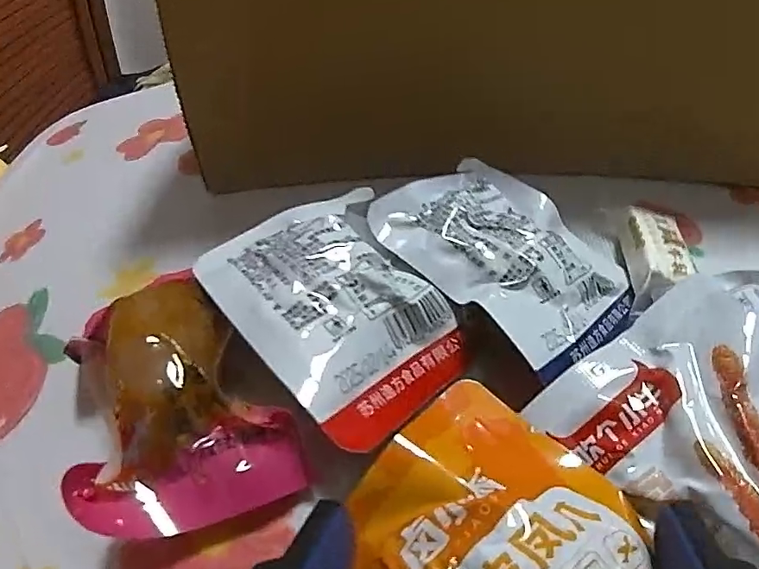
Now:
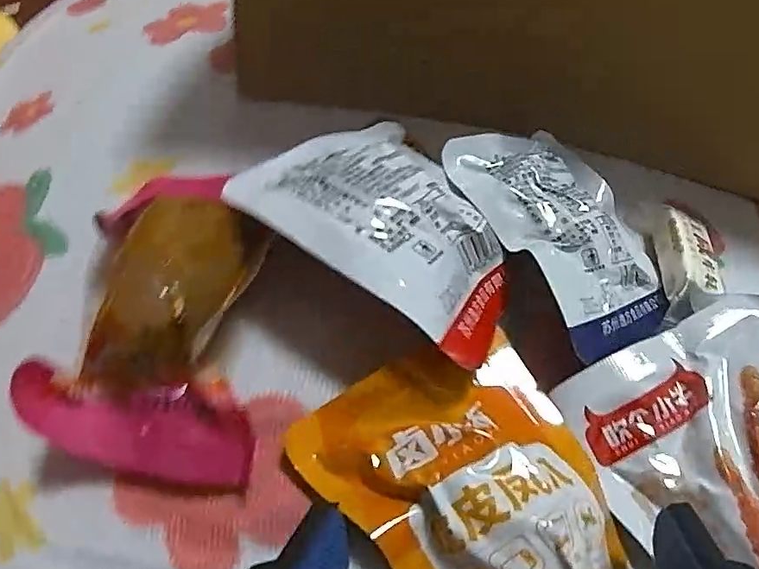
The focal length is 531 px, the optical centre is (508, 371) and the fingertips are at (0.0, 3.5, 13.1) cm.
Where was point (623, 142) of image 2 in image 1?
[579, 157]
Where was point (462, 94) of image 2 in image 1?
[416, 148]
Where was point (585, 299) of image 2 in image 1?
[547, 333]
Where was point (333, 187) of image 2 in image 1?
[269, 264]
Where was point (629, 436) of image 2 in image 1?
[602, 452]
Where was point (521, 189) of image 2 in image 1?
[455, 235]
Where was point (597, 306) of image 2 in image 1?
[561, 337]
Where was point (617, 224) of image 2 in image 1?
[569, 240]
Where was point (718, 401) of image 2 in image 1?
[692, 392]
